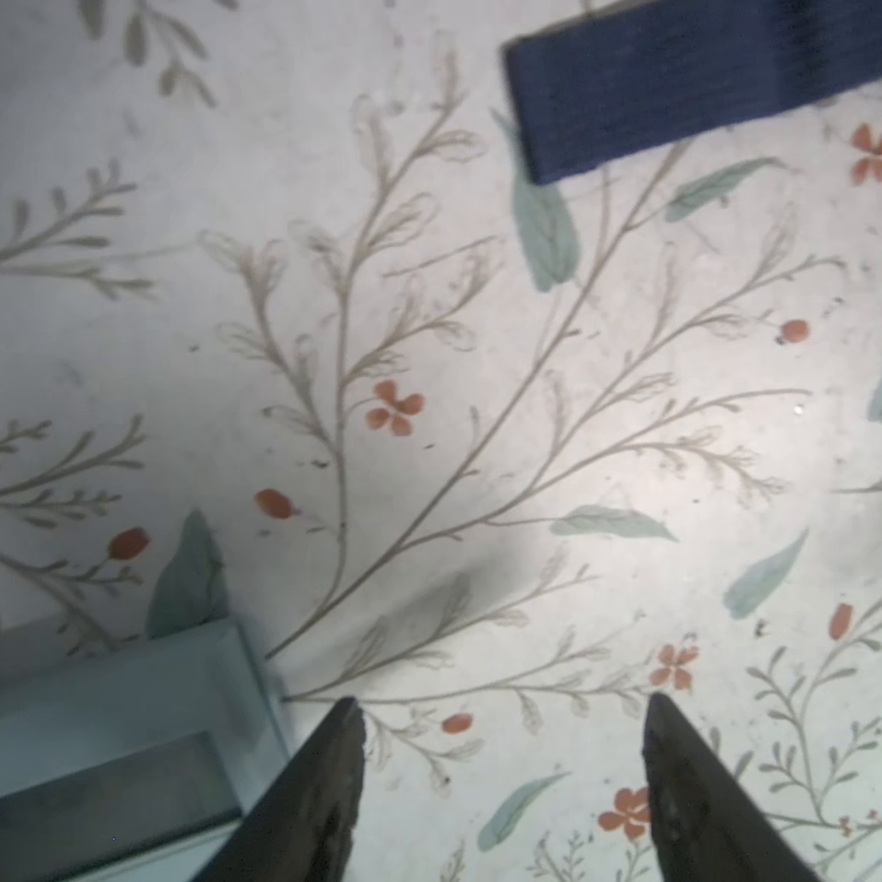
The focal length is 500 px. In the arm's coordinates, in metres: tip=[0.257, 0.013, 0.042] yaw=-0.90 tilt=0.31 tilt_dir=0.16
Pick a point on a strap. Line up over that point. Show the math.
Strap: pixel (710, 84)
Going straight down, the gripper lands at: (475, 628)
Gap right in the picture ≈ 0.051 m
Gap up in the picture ≈ 0.118 m
Picture right, in the arm's axes = (cos(yaw), sin(yaw)) = (cos(-0.90), sin(-0.90)) = (0.622, -0.783)
Picture up, in the arm's axes = (-sin(yaw), cos(yaw)) = (0.783, 0.622)
Move = gap right × picture right + gap up × picture up = 0.051 × (0.622, -0.783) + 0.118 × (0.783, 0.622) = (0.124, 0.033) m
Target = tip + move = (0.257, 0.013) + (0.124, 0.033) = (0.381, 0.046) m
Length of the move = √(0.124² + 0.033²) = 0.128 m
Lined up before moving (within 0.02 m)? 0.128 ≥ 0.02, so no
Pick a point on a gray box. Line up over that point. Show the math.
Gray box: pixel (45, 755)
Going straight down, the gripper lands at: (475, 628)
Gap right in the picture ≈ -0.087 m
Gap up in the picture ≈ -0.007 m
Picture right, in the arm's axes = (cos(yaw), sin(yaw)) = (cos(-0.90), sin(-0.90)) = (0.622, -0.783)
Picture up, in the arm's axes = (-sin(yaw), cos(yaw)) = (0.783, 0.622)
Move = gap right × picture right + gap up × picture up = -0.087 × (0.622, -0.783) + (-0.007) × (0.783, 0.622) = (-0.060, 0.064) m
Target = tip + move = (0.257, 0.013) + (-0.060, 0.064) = (0.197, 0.077) m
Length of the move = √((-0.060)² + 0.064²) = 0.088 m
Lined up before moving (within 0.02 m)? 0.088 ≥ 0.02, so no
